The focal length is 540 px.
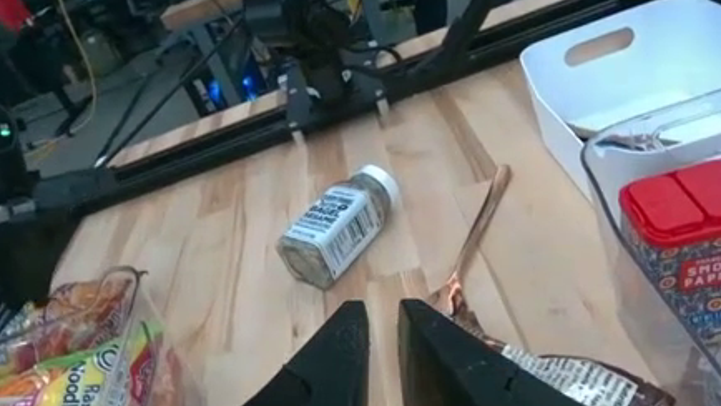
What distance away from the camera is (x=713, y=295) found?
263 mm

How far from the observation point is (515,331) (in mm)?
334

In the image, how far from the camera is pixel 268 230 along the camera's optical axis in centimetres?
52.0

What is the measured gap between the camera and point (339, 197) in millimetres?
440

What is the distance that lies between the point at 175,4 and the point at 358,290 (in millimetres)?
1794

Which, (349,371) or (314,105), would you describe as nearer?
(349,371)

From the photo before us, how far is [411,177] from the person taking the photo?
0.514 metres

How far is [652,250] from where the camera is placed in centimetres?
24.8

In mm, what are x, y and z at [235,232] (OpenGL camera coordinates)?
(-127, -30, -537)

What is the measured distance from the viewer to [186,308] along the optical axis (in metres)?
0.463

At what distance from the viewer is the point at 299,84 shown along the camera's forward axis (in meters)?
0.714

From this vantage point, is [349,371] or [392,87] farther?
[392,87]

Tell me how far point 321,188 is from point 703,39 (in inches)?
13.62

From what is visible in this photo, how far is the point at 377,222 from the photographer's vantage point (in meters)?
0.452

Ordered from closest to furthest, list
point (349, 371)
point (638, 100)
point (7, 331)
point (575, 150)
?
point (349, 371) → point (575, 150) → point (7, 331) → point (638, 100)

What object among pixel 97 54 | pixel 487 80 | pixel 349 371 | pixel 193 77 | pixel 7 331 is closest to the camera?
pixel 349 371

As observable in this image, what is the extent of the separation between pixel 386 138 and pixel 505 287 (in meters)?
0.266

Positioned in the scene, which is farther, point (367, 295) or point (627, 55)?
point (627, 55)

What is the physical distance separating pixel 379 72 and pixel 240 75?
154.2 cm

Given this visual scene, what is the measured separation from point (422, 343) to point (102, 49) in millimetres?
5321

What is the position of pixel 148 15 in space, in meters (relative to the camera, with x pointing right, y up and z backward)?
(-1.859, 1.633, -4.700)

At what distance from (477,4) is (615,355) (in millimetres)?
430

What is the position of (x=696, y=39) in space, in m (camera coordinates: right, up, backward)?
(0.259, 0.126, -0.429)
